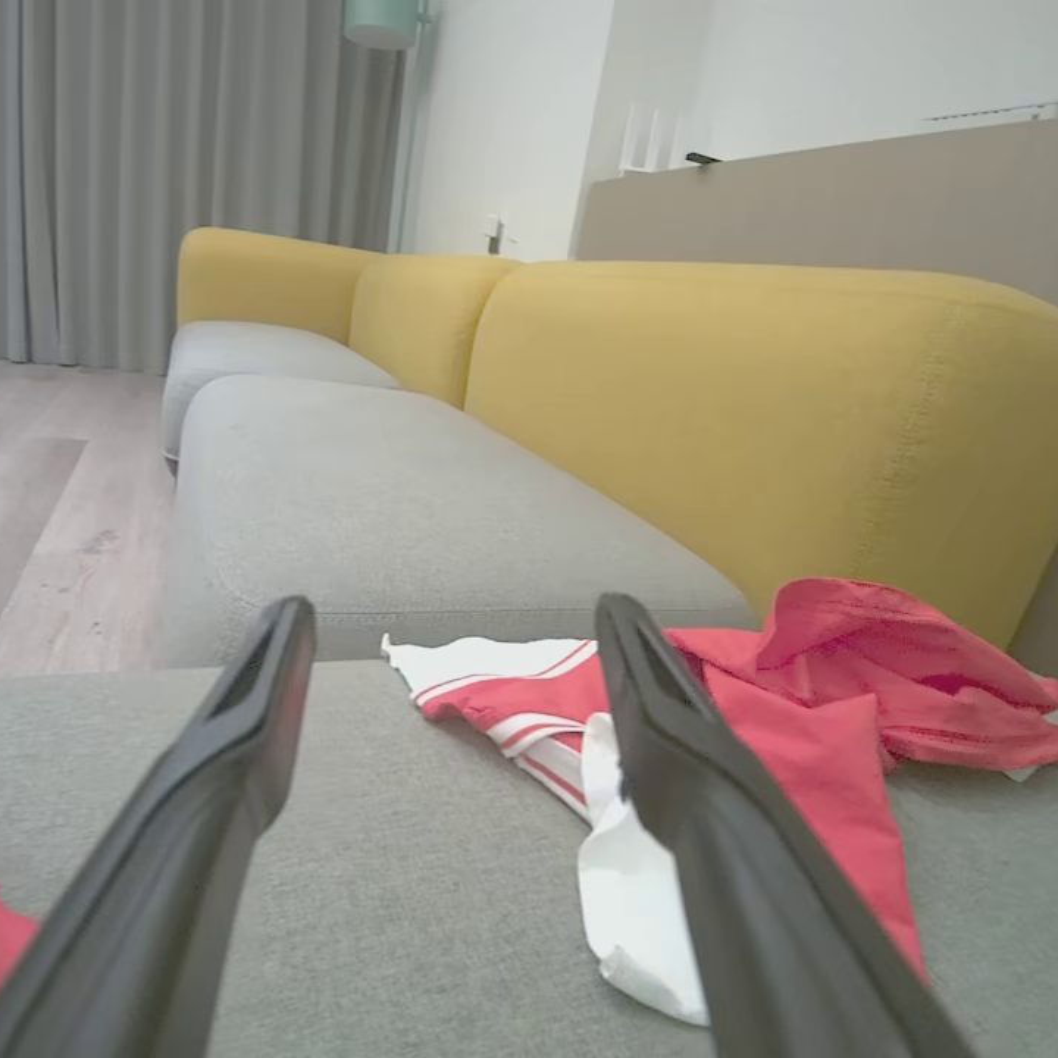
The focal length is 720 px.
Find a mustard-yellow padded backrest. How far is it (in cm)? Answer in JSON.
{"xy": [832, 416], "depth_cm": 72.1}
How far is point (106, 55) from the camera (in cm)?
282.6
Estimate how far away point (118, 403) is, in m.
2.602
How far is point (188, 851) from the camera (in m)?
0.069
